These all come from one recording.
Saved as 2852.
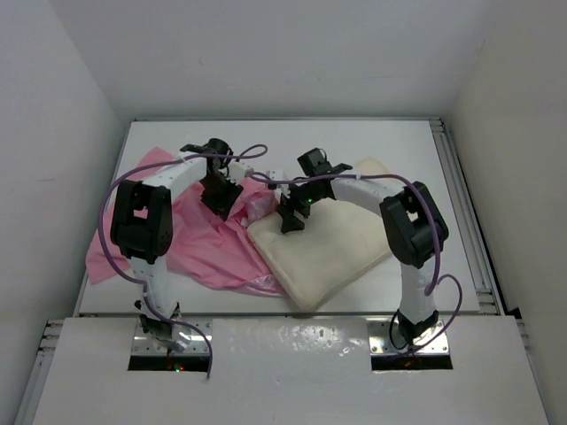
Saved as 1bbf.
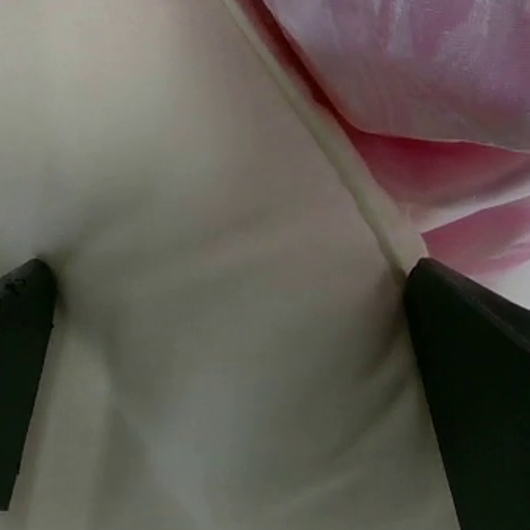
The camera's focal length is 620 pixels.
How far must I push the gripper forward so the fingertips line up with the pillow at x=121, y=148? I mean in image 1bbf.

2 cm

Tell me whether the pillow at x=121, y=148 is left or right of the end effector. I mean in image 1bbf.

Left

